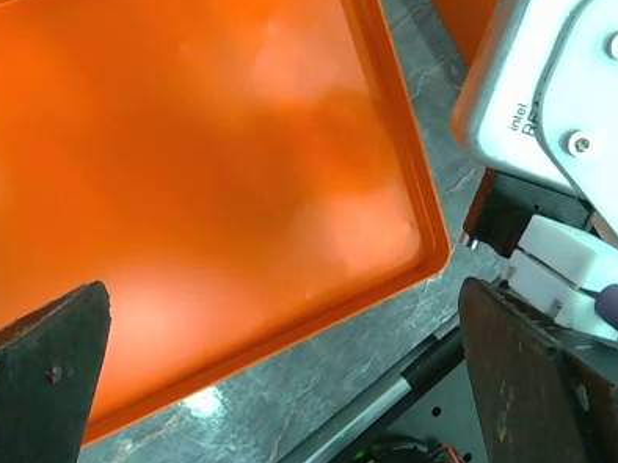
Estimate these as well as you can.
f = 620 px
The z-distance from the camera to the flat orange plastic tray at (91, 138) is twenty-eight centimetres.
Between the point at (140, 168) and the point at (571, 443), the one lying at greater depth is the point at (140, 168).
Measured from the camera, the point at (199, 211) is thirty-one centimetres away.
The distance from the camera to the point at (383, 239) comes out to thirty-four centimetres.
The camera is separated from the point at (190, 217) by thirty centimetres.
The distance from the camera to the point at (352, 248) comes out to thirty-four centimetres.
